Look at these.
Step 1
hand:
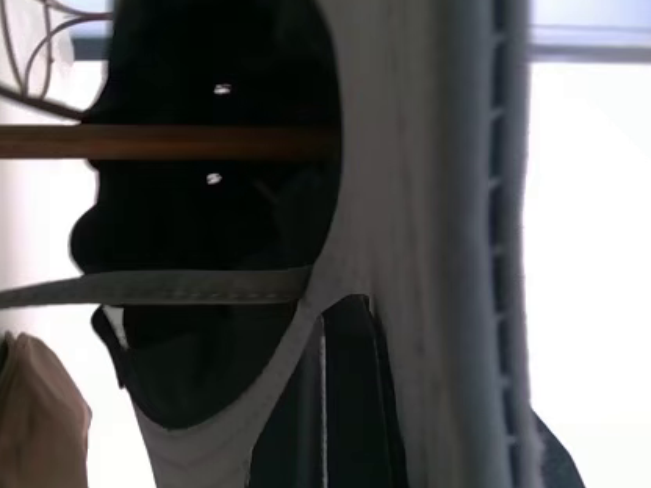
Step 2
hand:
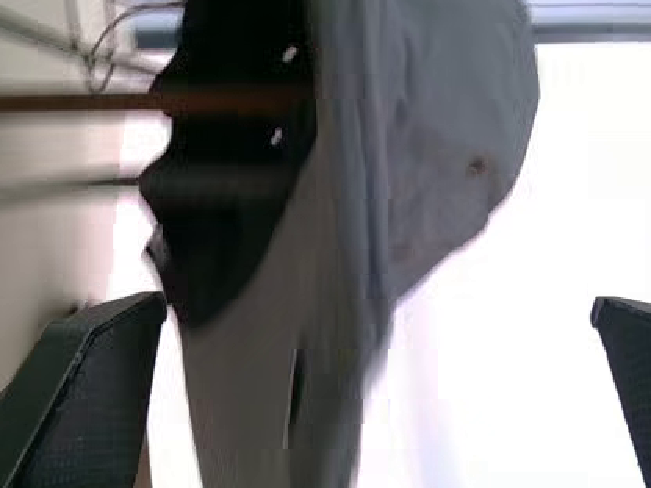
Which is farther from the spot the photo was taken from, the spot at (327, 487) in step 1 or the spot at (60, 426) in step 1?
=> The spot at (60, 426) in step 1
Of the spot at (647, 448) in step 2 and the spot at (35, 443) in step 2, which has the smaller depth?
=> The spot at (35, 443) in step 2
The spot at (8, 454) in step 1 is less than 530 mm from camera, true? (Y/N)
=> Y
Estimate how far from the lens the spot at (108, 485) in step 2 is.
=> 74 mm
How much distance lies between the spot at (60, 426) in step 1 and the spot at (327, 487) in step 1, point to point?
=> 394 mm
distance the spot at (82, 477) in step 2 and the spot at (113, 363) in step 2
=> 15 mm
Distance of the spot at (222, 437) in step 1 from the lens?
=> 135 mm
